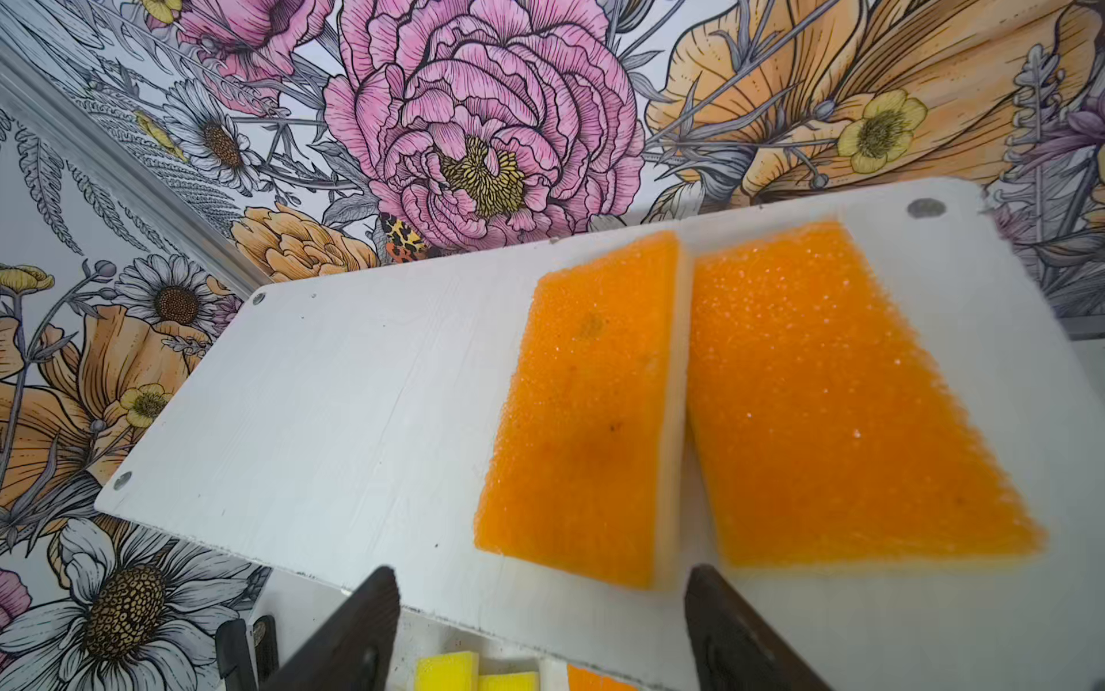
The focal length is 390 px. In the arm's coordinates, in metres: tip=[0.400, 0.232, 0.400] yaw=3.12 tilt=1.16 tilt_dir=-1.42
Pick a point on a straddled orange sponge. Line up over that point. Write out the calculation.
Straddled orange sponge: pixel (849, 466)
Spot straight below the gripper: (585, 613)
Error right in the image ≈ 0.082 m
Error up in the image ≈ 0.026 m
Image right, in the arm's axes = (cos(yaw), sin(yaw)) = (cos(3.12), sin(3.12)) = (-1.000, 0.022)
Image up, in the arm's axes = (-sin(yaw), cos(yaw)) = (-0.022, -1.000)
Move = error right · image right + error up · image up = 0.082 · (-1.000, 0.022) + 0.026 · (-0.022, -1.000) = (-0.083, -0.024) m
Target = tip + move = (0.400, 0.232) + (-0.083, -0.024) = (0.317, 0.208) m
Length of the move = √((-0.083)² + (-0.024)²) = 0.086 m
Lined up to begin with (within 0.02 m)? 0.086 ≥ 0.02, so no
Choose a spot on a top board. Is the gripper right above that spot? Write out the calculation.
Top board: pixel (312, 456)
Spot straight below the gripper: (585, 613)
Error right in the image ≈ -0.152 m
Error up in the image ≈ 0.079 m
Image right, in the arm's axes = (cos(yaw), sin(yaw)) = (cos(3.12), sin(3.12)) = (-1.000, 0.022)
Image up, in the arm's axes = (-sin(yaw), cos(yaw)) = (-0.022, -1.000)
Move = error right · image right + error up · image up = -0.152 · (-1.000, 0.022) + 0.079 · (-0.022, -1.000) = (0.150, -0.082) m
Target = tip + move = (0.400, 0.232) + (0.150, -0.082) = (0.550, 0.150) m
Length of the move = √(0.150² + (-0.082)²) = 0.171 m
Lined up (within 0.02 m)? 0.171 ≥ 0.02, so no
